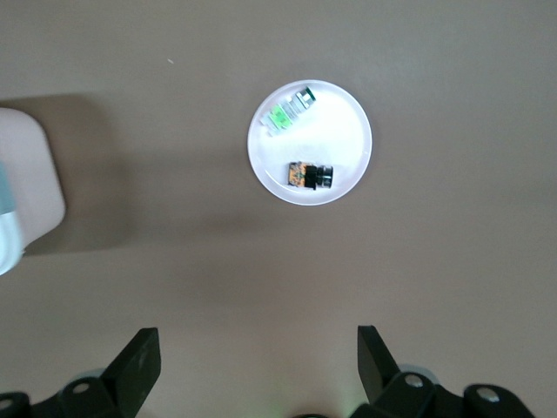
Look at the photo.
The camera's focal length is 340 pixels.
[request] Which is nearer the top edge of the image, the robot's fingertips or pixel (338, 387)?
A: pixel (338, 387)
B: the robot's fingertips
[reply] B
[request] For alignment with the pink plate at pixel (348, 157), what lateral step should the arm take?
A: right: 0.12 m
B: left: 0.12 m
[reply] A
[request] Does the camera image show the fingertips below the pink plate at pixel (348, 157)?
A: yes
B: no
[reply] A
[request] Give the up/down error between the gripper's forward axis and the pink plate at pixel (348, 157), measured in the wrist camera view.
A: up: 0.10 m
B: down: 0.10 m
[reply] A
